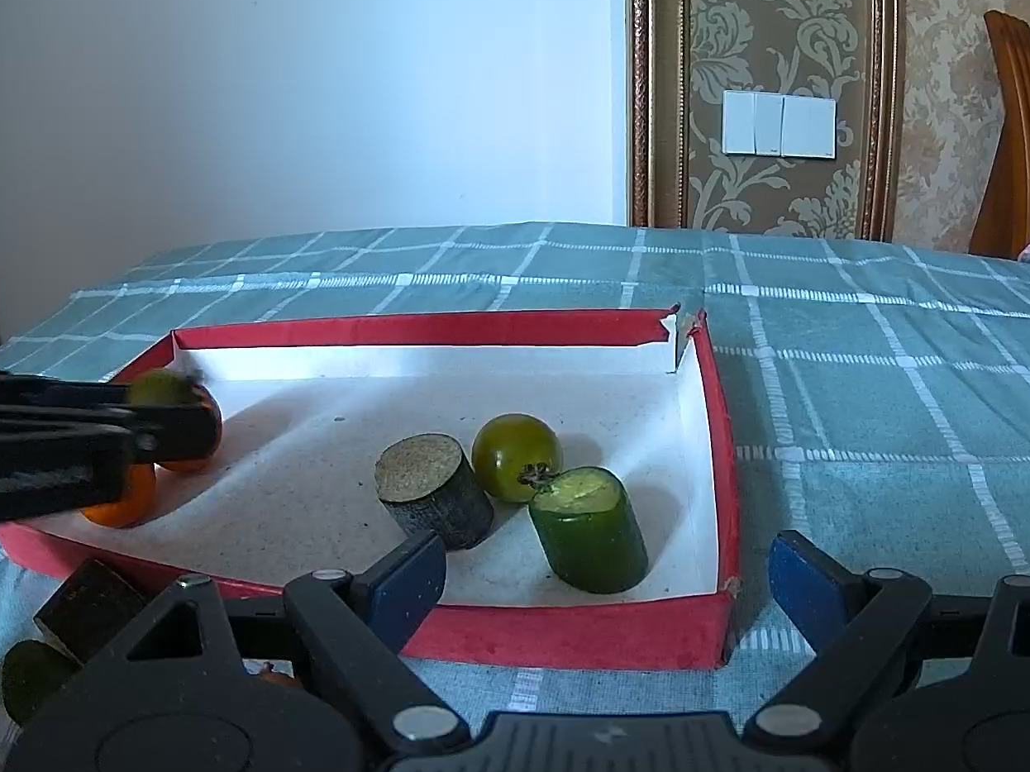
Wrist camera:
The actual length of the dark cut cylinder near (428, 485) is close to 4.4 centimeters.
